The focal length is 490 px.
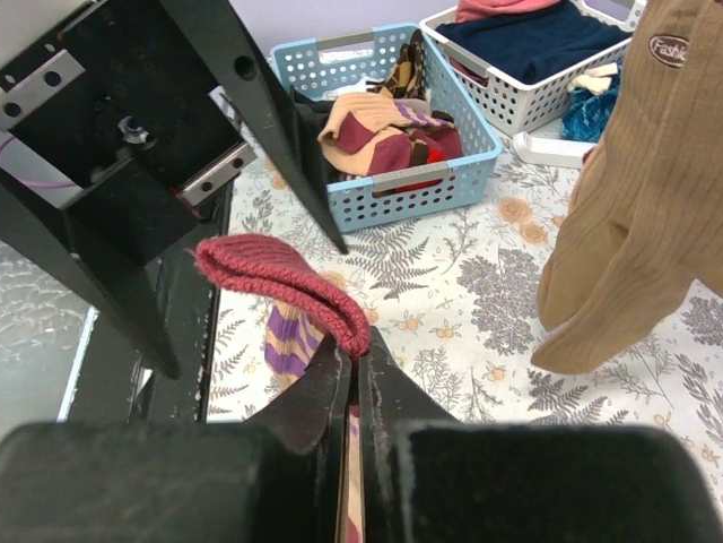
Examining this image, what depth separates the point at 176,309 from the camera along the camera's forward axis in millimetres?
508

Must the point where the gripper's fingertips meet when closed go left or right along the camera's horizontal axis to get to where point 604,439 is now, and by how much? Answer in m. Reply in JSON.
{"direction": "right", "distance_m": 0.018}

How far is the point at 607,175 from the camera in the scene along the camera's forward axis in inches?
11.86

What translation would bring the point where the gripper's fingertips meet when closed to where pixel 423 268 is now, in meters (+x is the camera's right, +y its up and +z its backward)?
(0.068, 0.023, -0.380)

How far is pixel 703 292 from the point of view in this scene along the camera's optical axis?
0.50 m

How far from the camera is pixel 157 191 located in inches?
9.04

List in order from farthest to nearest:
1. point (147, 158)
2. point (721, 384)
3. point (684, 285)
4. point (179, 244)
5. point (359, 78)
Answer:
point (359, 78), point (179, 244), point (721, 384), point (684, 285), point (147, 158)

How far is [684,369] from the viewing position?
17.68 inches

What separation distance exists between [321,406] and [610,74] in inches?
26.39

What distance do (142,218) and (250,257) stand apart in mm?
114

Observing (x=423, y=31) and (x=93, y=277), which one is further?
(x=423, y=31)

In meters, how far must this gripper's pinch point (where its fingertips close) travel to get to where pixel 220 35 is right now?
0.12

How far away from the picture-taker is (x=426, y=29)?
661 mm

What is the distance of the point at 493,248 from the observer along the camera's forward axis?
1.779ft

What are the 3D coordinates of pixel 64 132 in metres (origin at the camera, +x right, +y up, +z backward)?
(-0.127, 0.059, -0.208)

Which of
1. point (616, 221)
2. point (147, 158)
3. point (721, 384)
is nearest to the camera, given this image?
point (147, 158)

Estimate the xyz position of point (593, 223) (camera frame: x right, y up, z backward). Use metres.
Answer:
(0.153, 0.032, -0.321)

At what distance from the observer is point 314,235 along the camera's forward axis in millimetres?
563

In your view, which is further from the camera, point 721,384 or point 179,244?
point 179,244

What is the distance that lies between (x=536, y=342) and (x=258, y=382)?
269 mm

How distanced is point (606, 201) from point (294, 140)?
0.659 ft

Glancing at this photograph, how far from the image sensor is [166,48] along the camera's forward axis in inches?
7.68

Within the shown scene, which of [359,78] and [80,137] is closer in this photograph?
[80,137]

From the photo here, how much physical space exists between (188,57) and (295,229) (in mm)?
372

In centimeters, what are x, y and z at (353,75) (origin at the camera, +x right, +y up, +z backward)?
(-1.2, 28.3, -70.7)

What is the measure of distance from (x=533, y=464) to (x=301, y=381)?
72mm

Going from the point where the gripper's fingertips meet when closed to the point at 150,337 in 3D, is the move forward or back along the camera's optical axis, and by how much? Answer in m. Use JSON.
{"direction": "forward", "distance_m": 0.056}
